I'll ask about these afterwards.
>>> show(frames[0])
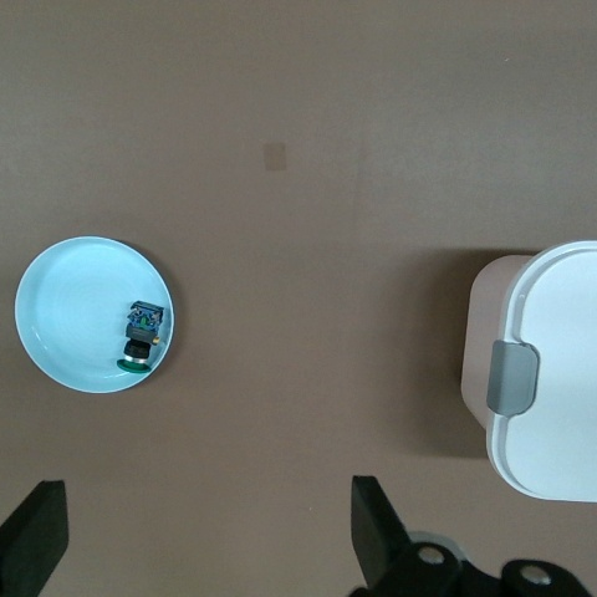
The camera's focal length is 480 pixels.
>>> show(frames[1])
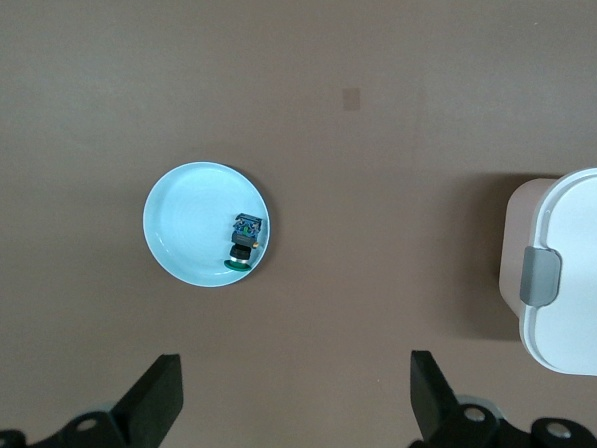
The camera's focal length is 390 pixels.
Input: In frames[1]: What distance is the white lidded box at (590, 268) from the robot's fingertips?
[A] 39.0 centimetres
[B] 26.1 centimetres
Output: A
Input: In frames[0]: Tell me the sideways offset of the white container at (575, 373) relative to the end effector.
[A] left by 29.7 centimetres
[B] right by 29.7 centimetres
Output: B
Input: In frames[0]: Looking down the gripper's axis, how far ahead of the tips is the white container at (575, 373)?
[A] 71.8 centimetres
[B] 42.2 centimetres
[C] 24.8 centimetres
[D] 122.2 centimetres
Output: C
